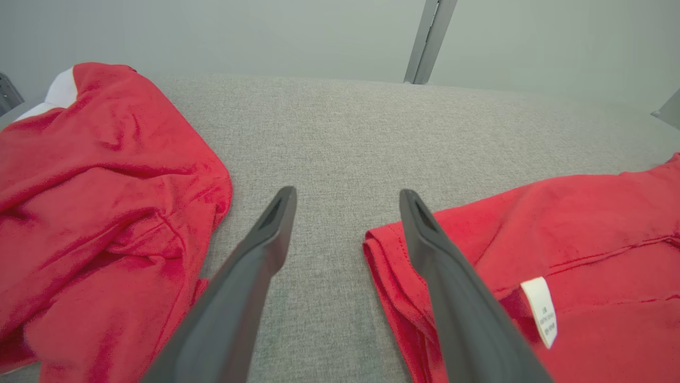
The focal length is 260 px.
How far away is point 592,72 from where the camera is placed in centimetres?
72.4

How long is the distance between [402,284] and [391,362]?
0.04 meters

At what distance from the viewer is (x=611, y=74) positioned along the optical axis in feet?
2.41

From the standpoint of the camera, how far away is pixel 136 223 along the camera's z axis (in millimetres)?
131

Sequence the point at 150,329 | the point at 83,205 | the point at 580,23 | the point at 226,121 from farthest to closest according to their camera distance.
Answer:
the point at 580,23, the point at 226,121, the point at 83,205, the point at 150,329

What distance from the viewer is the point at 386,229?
162 millimetres

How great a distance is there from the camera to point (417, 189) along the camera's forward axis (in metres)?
0.21

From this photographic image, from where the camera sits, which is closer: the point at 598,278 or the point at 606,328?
the point at 606,328

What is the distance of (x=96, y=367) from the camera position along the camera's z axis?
0.295 feet

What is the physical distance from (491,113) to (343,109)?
19.5cm

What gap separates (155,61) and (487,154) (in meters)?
0.68

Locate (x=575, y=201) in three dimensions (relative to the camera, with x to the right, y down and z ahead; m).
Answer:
(0.199, 0.016, 0.209)

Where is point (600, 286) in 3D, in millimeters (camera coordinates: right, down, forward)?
(179, 71, 166)

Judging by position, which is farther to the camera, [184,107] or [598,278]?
[184,107]

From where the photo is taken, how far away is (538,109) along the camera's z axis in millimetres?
365

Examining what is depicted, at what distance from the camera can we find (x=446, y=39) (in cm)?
62.9

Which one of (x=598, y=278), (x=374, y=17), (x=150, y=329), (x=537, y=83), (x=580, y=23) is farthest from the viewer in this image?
(x=537, y=83)

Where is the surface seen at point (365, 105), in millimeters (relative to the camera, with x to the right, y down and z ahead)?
(32, -90, 302)

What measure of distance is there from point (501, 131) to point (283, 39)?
49.5 centimetres

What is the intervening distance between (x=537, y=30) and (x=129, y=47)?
3.171 feet

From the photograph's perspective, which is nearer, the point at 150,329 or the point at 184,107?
the point at 150,329

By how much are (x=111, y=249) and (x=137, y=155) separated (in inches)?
2.72

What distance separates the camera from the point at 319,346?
0.13m
